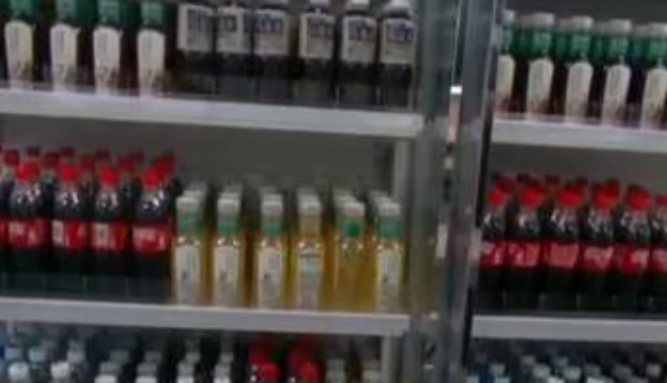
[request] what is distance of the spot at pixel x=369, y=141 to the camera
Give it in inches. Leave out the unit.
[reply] 58.6
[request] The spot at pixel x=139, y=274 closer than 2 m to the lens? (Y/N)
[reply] Y
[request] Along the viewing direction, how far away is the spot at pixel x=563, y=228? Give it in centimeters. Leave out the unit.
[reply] 119.6
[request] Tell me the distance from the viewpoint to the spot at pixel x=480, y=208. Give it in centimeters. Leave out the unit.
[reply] 104.7
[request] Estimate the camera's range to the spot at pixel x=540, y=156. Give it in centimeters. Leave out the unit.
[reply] 148.5
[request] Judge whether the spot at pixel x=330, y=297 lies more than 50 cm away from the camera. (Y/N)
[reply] Y
